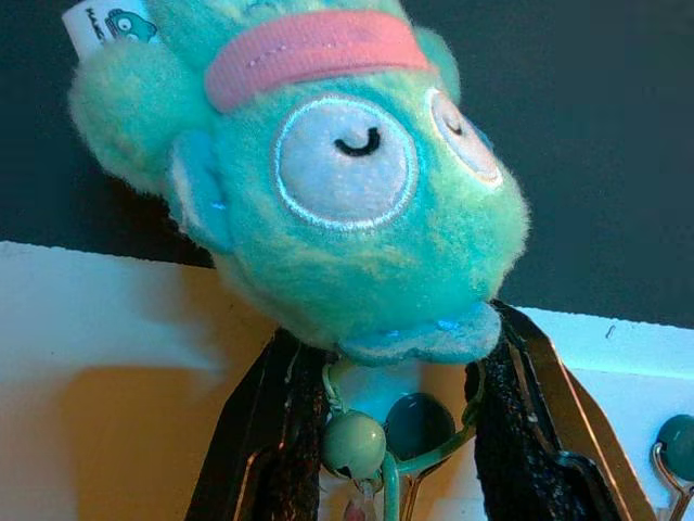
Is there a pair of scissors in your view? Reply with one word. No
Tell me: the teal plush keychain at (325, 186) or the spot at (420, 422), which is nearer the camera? The closer one is the teal plush keychain.
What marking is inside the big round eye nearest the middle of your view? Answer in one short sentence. It has a short, curved black line on it.
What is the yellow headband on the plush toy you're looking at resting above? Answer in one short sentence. The headband is actually pink, and it sits above the toy's eyes.
